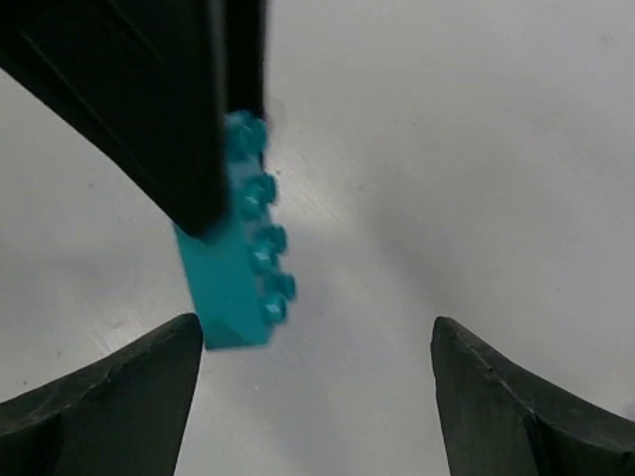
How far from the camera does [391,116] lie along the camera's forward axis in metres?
0.42

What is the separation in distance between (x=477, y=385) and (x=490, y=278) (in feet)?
0.98

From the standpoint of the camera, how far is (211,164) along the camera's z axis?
0.13m

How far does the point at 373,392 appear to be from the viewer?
365 mm

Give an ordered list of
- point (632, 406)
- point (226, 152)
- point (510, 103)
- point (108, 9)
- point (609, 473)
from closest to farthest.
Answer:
point (609, 473) → point (108, 9) → point (226, 152) → point (632, 406) → point (510, 103)

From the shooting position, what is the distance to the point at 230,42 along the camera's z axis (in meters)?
0.15

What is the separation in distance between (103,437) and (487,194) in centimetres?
35.2

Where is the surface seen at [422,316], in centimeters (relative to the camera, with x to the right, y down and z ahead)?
(7.2, 5.4, 37.6)

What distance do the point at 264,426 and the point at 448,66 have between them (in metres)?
0.30

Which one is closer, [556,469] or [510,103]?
[556,469]

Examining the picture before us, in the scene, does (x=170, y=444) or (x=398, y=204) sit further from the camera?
(x=398, y=204)

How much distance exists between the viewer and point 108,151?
5.03 inches

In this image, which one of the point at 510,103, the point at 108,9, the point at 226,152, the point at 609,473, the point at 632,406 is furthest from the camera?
the point at 510,103

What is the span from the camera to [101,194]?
41.3cm

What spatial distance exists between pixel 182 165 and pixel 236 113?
1.18 inches

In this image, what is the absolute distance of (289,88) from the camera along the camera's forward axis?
0.43 meters

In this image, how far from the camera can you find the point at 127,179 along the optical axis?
1.359ft

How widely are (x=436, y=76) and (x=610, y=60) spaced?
0.446 feet

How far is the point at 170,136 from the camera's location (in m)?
0.12

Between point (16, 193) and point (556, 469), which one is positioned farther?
point (16, 193)

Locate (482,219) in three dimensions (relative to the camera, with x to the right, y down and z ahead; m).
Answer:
(0.119, -0.013, 0.392)

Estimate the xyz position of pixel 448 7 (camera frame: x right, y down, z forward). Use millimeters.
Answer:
(104, -183, 438)

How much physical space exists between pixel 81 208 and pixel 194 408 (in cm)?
17.0
